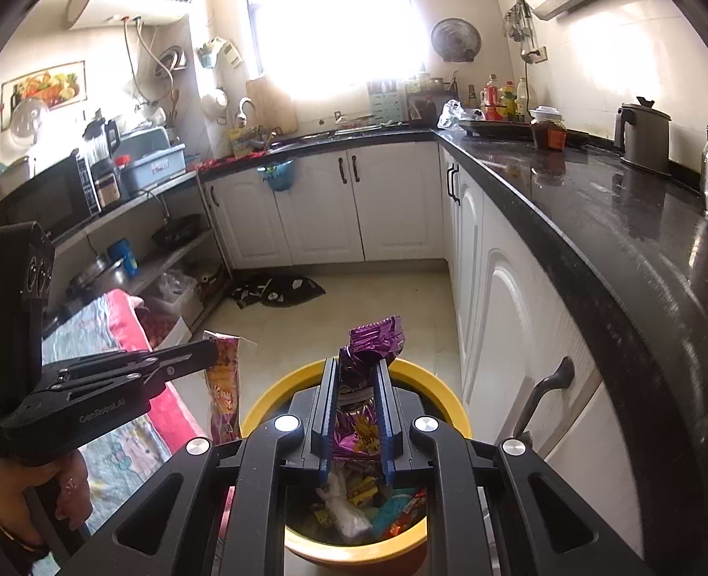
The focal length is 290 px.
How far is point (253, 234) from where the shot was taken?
1.557m

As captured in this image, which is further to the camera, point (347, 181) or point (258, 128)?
point (258, 128)

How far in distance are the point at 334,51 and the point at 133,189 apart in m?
1.453

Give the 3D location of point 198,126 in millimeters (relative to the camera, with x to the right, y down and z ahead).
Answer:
(-1019, -1070, 1476)

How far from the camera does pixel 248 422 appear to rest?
318 millimetres

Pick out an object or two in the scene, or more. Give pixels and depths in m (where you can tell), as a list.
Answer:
- thin wrapper (224, 383): 0.171 m
- yellow bin (446, 413)

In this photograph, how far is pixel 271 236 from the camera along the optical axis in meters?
1.548

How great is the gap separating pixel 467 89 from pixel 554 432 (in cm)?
175.7

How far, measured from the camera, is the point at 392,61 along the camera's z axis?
1376 millimetres

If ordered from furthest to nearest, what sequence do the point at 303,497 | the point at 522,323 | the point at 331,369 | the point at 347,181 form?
1. the point at 347,181
2. the point at 303,497
3. the point at 522,323
4. the point at 331,369

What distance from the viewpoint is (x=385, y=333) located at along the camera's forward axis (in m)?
0.134

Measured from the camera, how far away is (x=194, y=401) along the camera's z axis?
97.3 centimetres

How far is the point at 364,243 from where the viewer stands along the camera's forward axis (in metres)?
1.474

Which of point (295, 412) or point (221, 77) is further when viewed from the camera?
point (221, 77)

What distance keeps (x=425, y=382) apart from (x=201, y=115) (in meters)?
1.981

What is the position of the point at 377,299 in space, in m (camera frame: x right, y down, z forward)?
(0.113, 0.055, 1.394)

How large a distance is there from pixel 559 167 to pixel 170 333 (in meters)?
1.452

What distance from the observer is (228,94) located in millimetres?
1563
